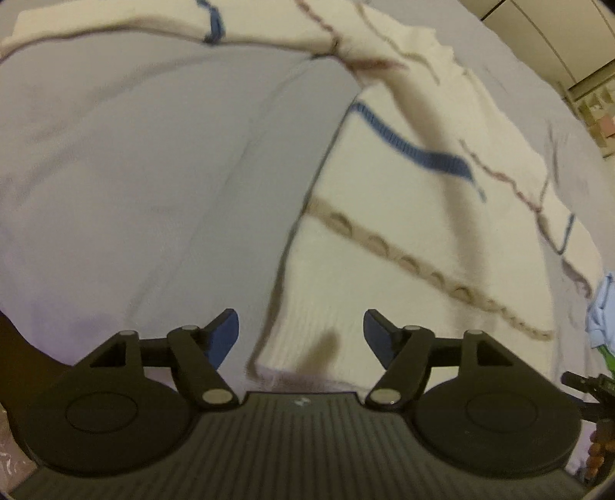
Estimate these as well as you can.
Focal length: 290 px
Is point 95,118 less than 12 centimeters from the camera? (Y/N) N
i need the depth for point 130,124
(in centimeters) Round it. 17
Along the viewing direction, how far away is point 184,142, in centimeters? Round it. 19
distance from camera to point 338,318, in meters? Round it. 0.19
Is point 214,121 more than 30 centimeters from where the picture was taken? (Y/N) N
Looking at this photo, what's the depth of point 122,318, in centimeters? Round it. 15
